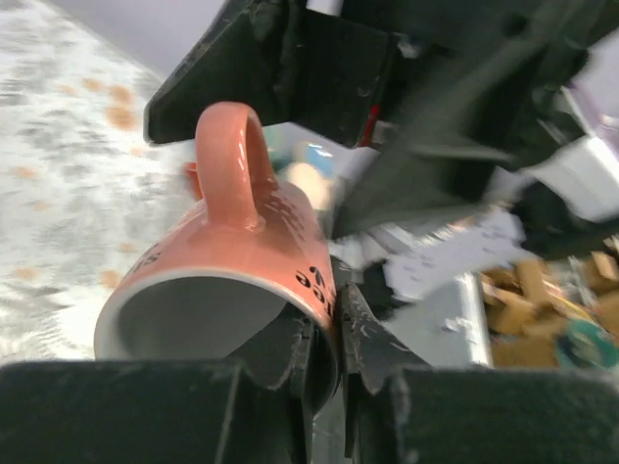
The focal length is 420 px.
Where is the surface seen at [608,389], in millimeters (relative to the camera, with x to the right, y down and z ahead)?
(23, 12, 31)

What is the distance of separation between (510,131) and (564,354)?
2.813m

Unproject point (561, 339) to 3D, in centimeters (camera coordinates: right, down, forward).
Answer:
(156.5, 66.6, 250.3)

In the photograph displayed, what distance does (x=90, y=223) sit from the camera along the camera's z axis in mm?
503

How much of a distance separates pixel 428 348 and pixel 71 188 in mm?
713

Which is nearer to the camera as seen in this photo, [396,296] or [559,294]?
[396,296]

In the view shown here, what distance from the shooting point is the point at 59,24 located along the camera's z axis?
0.588 m

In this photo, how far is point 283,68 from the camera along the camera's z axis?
17.9 centimetres

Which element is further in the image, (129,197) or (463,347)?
(463,347)

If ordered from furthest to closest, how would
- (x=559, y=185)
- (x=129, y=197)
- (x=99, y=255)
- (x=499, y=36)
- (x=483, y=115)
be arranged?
(x=129, y=197) → (x=99, y=255) → (x=559, y=185) → (x=483, y=115) → (x=499, y=36)

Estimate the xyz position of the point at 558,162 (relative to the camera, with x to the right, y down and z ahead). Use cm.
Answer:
(21.4, -6.0, 34.7)

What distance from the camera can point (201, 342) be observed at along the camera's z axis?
0.486 ft

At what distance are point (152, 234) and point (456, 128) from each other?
1.586 feet

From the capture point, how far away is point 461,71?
130 millimetres

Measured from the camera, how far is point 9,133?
0.484 meters

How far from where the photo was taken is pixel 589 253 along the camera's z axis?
1.485ft

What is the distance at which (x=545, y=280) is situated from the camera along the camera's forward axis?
2.842m

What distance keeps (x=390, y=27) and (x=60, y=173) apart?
466mm

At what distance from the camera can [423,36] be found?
158 millimetres

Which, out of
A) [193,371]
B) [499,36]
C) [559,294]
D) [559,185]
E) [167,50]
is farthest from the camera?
[559,294]

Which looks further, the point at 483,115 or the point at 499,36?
the point at 483,115

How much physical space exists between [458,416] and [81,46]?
2.326 feet

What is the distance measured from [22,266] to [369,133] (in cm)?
41.3
